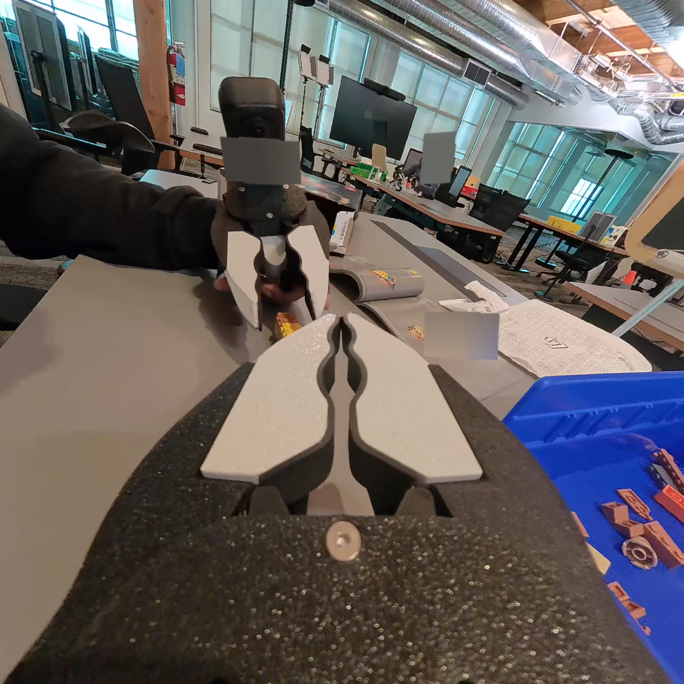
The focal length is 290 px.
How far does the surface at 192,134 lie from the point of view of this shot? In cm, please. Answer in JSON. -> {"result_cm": 215.2}
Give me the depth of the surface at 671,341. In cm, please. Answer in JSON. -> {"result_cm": 118.6}
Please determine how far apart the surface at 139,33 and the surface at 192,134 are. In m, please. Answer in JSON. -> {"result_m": 0.706}
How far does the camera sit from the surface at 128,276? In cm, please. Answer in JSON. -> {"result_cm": 31.5}
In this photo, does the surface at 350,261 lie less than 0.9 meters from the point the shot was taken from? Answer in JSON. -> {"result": true}
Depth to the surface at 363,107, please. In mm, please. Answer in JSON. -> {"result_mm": 4600}
